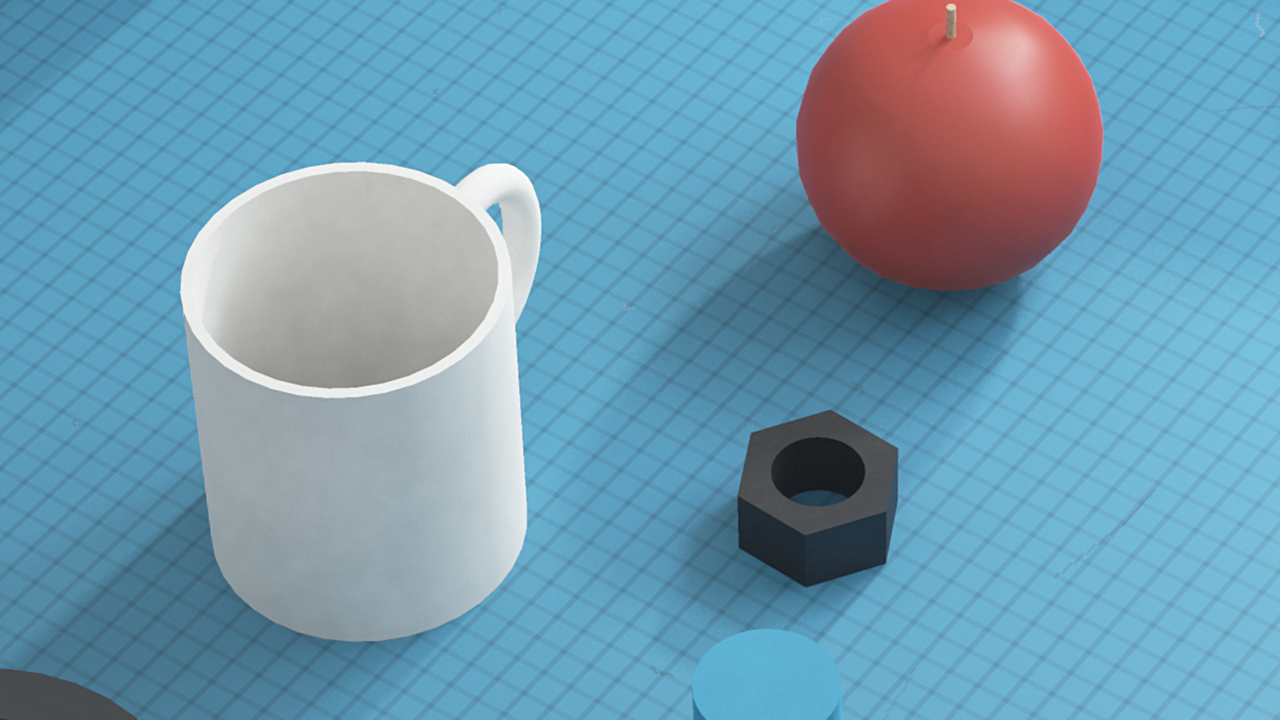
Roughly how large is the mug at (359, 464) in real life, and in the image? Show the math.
Physical size: about 12.1 cm
Edge pixels: (358, 640), (361, 163)
Apparent size = sqrt((361 - 358)^2 + (640 - 163)^2) = 477 px
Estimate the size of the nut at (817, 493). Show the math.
Physical size: about 4.6 cm
Edge pixels: (817, 413), (817, 583)
Apparent size = 583 - 413 = 170 px
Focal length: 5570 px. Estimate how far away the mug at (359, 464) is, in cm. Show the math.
Depth = focal length * physical size / apparent size = 5570 * 12.1 / 477 = 141.3 cm
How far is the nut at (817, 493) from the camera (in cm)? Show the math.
Depth = focal length * physical size / apparent size = 5570 * 4.6 / 170 = 150.7 cm
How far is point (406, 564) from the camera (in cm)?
140.3
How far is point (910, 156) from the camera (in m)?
1.450
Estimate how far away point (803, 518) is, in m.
1.419
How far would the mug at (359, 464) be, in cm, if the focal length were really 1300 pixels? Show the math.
Depth = focal length * physical size / apparent size = 1300 * 12.1 / 477 = 33.0 cm
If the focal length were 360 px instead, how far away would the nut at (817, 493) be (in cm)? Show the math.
Depth = focal length * physical size / apparent size = 360 * 4.6 / 170 = 9.7 cm
